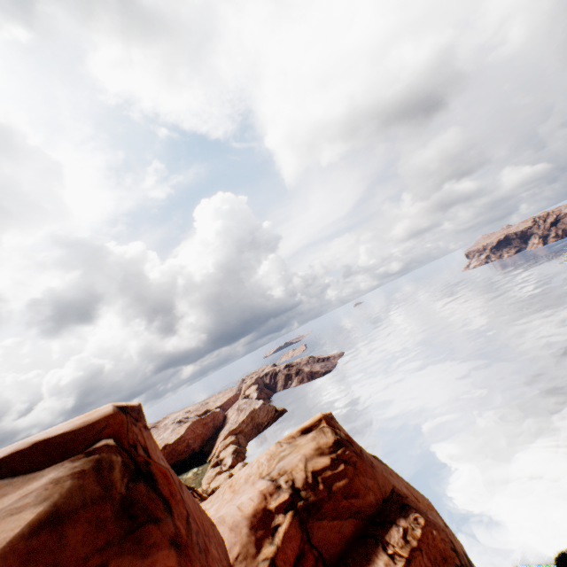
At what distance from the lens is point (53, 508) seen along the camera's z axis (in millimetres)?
4688

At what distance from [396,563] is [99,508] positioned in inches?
624

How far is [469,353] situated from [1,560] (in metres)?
82.4

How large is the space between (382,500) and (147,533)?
18.2 meters

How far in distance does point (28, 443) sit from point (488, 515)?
1649 inches

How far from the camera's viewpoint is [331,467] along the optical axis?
18.6m

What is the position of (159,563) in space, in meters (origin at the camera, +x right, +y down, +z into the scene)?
(-1.95, 4.38, 4.44)

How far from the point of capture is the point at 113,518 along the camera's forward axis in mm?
4891

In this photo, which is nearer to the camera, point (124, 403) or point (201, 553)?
point (201, 553)

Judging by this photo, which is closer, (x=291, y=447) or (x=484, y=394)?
(x=291, y=447)

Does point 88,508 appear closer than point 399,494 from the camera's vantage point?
Yes

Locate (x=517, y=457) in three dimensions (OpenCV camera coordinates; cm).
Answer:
(2885, 2143, 3491)

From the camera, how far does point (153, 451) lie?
8234 mm

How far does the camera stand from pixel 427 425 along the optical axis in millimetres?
49969

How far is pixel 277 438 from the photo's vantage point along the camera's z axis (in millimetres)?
77250

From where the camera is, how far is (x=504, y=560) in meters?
25.5

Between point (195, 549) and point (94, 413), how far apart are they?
13.3 feet

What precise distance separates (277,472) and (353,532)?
540 cm

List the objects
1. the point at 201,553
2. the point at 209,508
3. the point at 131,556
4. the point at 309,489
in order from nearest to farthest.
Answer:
the point at 131,556
the point at 201,553
the point at 309,489
the point at 209,508

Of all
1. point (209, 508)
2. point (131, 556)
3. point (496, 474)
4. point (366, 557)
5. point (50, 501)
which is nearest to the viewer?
point (131, 556)

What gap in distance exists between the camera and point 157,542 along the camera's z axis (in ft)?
15.4

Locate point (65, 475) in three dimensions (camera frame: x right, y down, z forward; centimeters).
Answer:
(-410, 360, 532)

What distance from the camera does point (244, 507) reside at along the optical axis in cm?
1584
